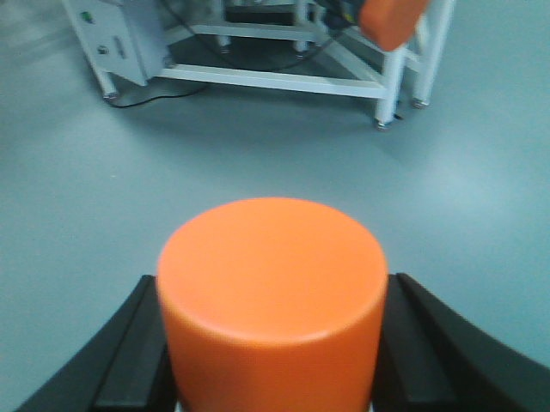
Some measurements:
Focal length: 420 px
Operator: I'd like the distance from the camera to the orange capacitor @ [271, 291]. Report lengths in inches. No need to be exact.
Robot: 3 in
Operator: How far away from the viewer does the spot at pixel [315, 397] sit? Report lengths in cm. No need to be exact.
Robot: 8 cm
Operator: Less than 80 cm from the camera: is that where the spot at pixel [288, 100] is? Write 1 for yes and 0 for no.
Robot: 0
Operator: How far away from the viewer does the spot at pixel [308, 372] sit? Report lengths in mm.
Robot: 77 mm
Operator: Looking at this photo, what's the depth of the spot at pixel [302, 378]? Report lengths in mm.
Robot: 77 mm
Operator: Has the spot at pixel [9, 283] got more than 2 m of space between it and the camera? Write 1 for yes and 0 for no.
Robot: 0
